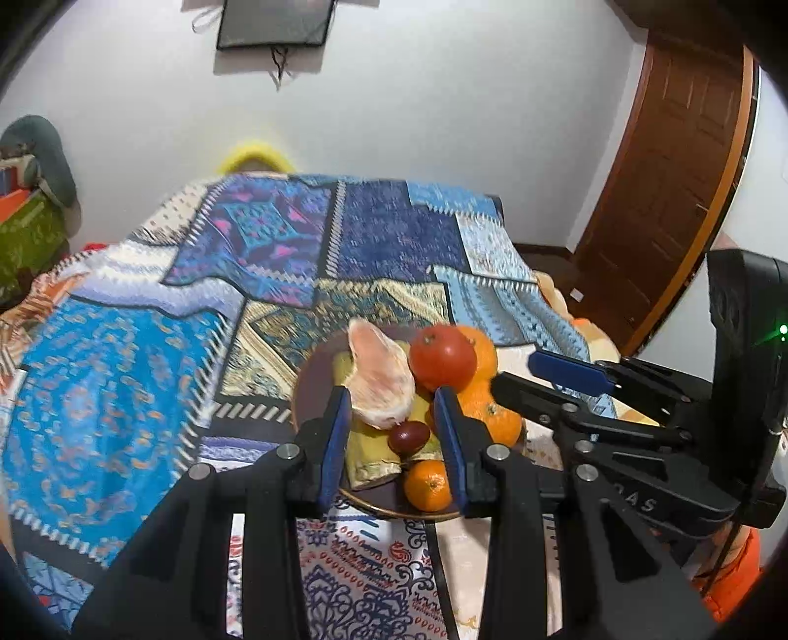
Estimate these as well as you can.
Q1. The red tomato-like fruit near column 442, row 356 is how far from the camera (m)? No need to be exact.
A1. approx. 0.20 m

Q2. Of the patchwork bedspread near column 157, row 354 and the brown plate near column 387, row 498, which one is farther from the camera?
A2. the patchwork bedspread

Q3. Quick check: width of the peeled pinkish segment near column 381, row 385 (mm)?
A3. approx. 43 mm

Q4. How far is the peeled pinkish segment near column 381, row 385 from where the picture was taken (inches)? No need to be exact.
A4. approx. 7 in

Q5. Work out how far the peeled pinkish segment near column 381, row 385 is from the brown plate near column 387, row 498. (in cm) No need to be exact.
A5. approx. 8 cm

